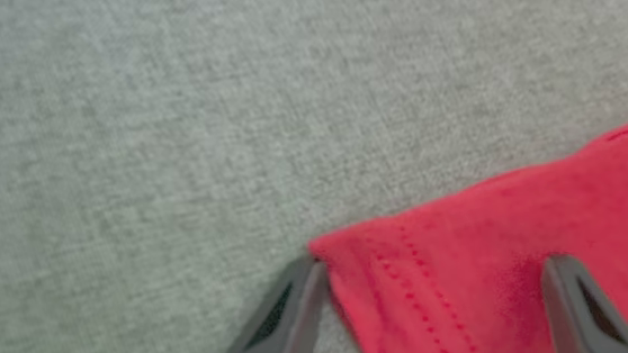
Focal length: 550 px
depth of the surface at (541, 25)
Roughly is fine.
13cm.
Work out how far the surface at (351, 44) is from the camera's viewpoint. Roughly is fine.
12cm.
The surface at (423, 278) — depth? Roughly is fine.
10cm.
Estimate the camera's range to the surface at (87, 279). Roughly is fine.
9cm.
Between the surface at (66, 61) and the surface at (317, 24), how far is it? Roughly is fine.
5cm.
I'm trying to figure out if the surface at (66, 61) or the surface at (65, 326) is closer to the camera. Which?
The surface at (65, 326).
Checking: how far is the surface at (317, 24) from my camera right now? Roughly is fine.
12cm.
